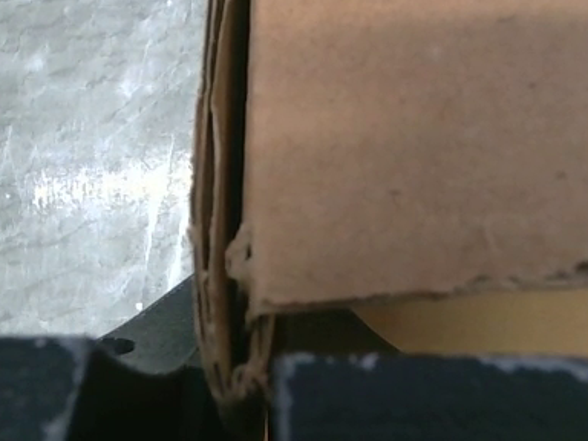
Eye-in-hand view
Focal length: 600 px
Let me know the depth of the surface at (103, 97). Measure in centimetres. Roughly is fine. Digits only. -> 23
The surface at (103, 97) and the surface at (360, 363): distance? Measure in centimetres. Roughly is fine. Digits only. -> 21
Range to the surface at (431, 72)? Measure in centimetres. Roughly is fine. Digits only. -> 7
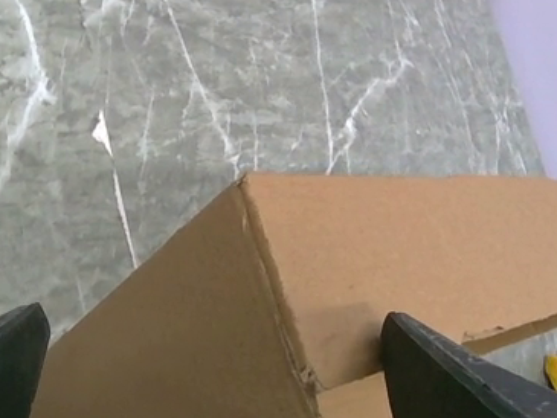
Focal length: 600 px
Let me know the depth of the surface at (281, 81). Measure in centimetres. Roughly is fine. Digits only. -> 47
The surface at (281, 81) and the surface at (286, 394): distance? Measure in centimetres. Roughly is fine. Digits only. -> 35
Range to the surface at (280, 26)? Measure in centimetres. Roughly is fine. Digits only. -> 49
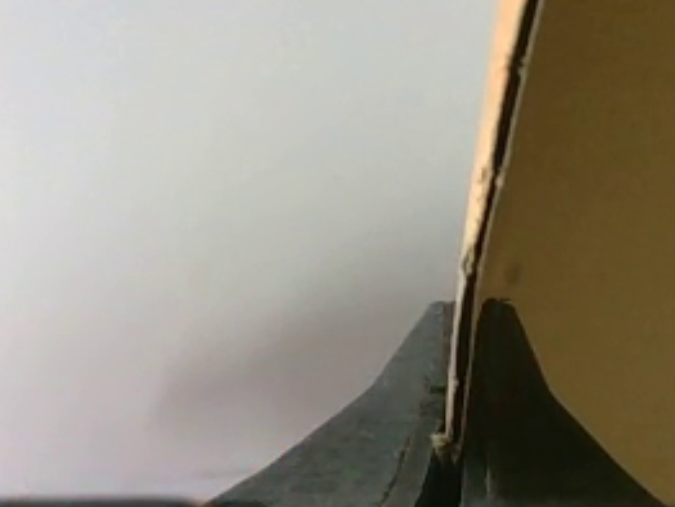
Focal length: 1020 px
Let me know the depth of the surface at (240, 472). Measure in centimetres. Roughly is fine. Digits only. -> 99
The surface at (240, 472) and the surface at (55, 65): distance? Measure in centimetres. Roughly is fine. Digits only. -> 50
Range to the surface at (637, 253)? Measure in centimetres. Roughly is fine. Digits only. -> 16
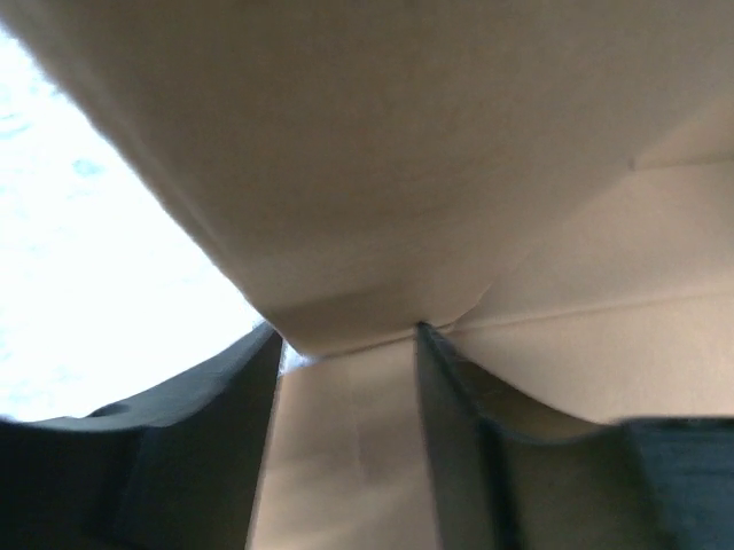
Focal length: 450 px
Let me know the depth of the surface at (280, 499). Measure in centimetres. Roughly is fine. Digits only. -> 17
The surface at (272, 470) and the surface at (338, 444): distance? Measure in centimetres. Roughly is fine. Digits only. -> 3
Range to the surface at (338, 444)? Measure in centimetres. Roughly is fine. Digits only. -> 17
